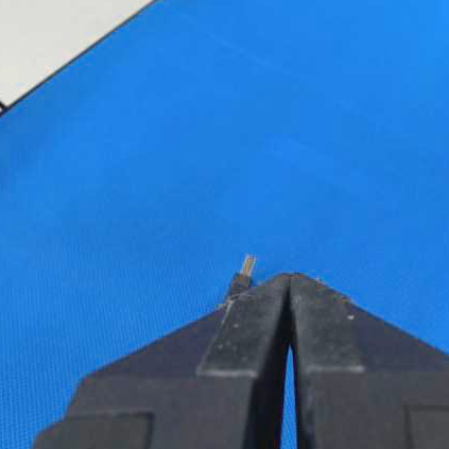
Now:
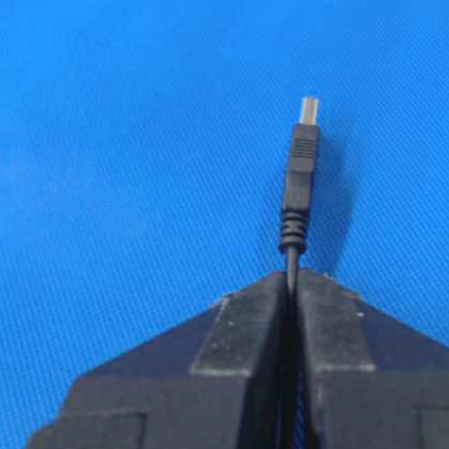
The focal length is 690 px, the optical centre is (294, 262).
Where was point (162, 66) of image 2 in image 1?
[172, 214]
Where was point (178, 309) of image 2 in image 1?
hidden
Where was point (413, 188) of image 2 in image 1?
hidden
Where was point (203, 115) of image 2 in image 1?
[192, 258]
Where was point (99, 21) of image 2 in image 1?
[134, 168]
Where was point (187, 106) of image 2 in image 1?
[182, 249]
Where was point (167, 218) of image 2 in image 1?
[150, 325]
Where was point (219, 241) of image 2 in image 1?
hidden
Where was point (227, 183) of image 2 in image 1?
[198, 311]
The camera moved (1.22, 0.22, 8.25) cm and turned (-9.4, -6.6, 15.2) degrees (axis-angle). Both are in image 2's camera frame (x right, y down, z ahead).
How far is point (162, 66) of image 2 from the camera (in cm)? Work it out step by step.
In image 1: (172, 214)
Lens distortion: small
With the camera's turn undone = (172, 214) rotated by (9.4, 6.6, -15.2) degrees = (227, 125)
Shift in x = 227 - 162 = 65 px
Pixels from centre = 227 - 294 = -67 px
Depth = (focal length * move right - pixels from centre * move ahead) / shift = (690 * 1.22 - (-67) * 8.25) / 65 = (841.8 - (-552.75)) / 65 = 1394.55 / 65 = 21.5 cm
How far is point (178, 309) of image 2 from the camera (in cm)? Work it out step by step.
In image 1: hidden, so can't triangulate
Estimated depth: about 17.2 cm
